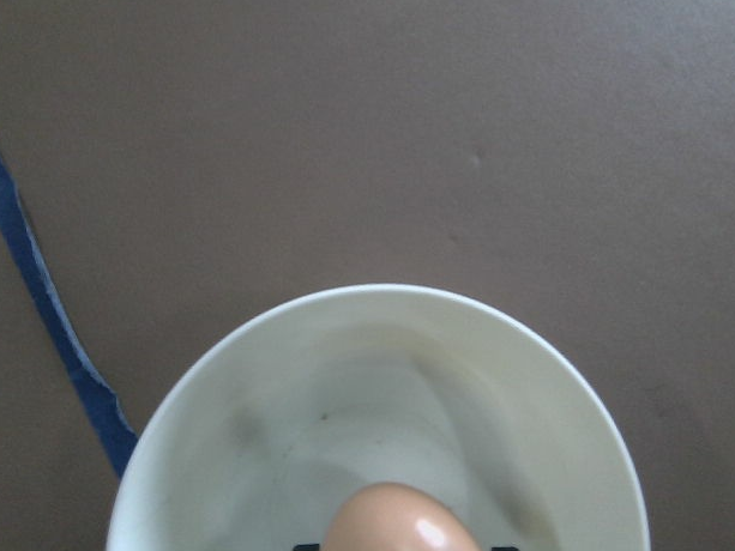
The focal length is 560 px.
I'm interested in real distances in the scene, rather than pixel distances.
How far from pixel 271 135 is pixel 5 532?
147 millimetres

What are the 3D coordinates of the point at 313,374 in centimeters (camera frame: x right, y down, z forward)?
(-1.7, 3.1, 17.3)

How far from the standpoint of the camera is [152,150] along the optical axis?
185mm

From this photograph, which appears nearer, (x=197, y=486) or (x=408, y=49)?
(x=197, y=486)

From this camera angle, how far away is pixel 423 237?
0.187 m

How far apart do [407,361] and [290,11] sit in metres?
0.128

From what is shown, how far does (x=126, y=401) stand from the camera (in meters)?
0.173

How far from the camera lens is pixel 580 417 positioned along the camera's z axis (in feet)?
0.462

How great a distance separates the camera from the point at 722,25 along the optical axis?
207 millimetres

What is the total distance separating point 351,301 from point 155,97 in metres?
0.106

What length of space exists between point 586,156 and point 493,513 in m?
0.124

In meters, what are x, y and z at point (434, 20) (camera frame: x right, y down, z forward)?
(0.024, -0.091, 0.199)

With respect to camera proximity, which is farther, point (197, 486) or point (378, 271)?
point (378, 271)

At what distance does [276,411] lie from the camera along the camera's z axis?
17.1cm

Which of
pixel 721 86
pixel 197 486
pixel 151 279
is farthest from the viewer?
pixel 721 86

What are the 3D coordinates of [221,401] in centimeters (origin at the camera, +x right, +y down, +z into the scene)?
(-3.9, 3.4, 15.1)

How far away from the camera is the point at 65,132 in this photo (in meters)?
0.184

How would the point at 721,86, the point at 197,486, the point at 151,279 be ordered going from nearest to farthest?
the point at 197,486 < the point at 151,279 < the point at 721,86

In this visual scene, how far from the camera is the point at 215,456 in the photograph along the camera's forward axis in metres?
0.161

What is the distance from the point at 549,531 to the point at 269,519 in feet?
0.274

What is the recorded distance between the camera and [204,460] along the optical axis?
0.514 feet

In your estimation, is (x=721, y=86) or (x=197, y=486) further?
(x=721, y=86)

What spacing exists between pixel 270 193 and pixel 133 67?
0.064 m
